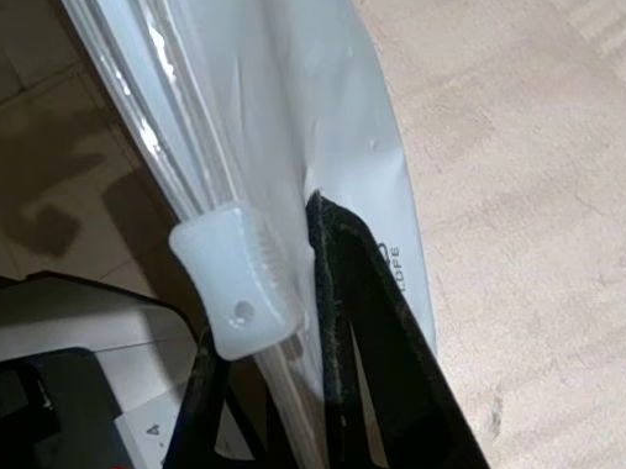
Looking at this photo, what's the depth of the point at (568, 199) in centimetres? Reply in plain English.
Measured from the camera, the point at (568, 199) is 23.6 cm away.
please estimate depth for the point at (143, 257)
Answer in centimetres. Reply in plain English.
In camera coordinates, the point at (143, 257) has a depth of 104.0 cm.
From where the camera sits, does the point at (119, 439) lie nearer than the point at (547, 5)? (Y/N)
N
